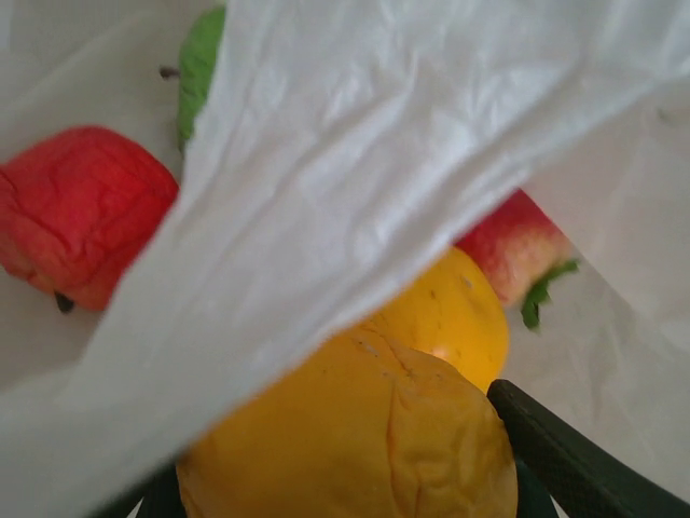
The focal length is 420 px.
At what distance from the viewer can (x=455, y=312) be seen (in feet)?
0.466

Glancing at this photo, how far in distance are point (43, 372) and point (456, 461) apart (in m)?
0.156

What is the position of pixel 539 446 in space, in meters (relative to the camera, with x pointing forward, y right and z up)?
(0.074, 0.036, -0.034)

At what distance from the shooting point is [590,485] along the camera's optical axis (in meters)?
0.061

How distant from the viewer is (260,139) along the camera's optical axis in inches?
6.67

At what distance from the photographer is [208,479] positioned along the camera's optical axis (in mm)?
73

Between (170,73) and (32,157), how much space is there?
0.261ft

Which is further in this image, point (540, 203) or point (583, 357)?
point (583, 357)

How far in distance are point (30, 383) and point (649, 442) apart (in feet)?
1.032

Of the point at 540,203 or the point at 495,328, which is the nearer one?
the point at 495,328

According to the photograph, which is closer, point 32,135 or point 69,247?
point 69,247

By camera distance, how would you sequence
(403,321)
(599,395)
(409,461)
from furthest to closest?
(599,395), (403,321), (409,461)

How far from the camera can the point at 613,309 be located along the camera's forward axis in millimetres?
264

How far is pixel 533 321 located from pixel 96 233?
0.194 m

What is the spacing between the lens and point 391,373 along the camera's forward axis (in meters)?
0.083

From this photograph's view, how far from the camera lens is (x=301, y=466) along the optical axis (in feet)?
0.230

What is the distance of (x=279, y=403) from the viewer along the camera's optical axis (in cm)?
7.8

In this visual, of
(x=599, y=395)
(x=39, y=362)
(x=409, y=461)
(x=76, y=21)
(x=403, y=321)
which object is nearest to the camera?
(x=409, y=461)

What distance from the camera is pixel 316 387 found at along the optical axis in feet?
0.262

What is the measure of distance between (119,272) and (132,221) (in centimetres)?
1.8

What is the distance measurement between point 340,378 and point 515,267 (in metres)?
0.122

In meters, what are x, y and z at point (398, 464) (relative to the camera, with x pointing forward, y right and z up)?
(0.070, 0.010, -0.035)

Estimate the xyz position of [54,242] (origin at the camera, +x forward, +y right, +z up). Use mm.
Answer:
(133, -92, 4)
